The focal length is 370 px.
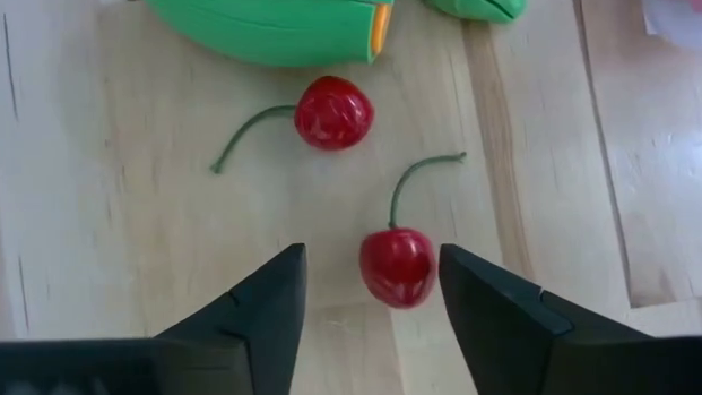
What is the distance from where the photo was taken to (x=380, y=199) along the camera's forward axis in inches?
5.23

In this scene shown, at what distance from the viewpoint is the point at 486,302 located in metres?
0.079

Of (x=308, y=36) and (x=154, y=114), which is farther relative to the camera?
(x=154, y=114)

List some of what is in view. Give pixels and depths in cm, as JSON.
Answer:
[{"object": "glossy red cherry", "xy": [397, 266], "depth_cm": 11.7}]

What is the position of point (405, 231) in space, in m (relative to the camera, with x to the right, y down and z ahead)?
(0.018, 0.011, 0.124)

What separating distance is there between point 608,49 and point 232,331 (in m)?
0.159

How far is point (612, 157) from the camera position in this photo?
13.5 centimetres

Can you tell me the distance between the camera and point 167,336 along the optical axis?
0.057 m

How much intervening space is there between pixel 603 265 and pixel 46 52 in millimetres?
217

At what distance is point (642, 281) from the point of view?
0.134m

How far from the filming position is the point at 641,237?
0.135m

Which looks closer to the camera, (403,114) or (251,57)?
(251,57)

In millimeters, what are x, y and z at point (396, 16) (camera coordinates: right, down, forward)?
(17, -67, 135)

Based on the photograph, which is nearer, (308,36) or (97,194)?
(308,36)

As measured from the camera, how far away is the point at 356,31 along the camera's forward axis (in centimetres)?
9.9

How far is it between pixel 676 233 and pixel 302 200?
0.455 ft

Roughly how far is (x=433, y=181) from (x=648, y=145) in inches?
3.22

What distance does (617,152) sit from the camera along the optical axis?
13.5 centimetres
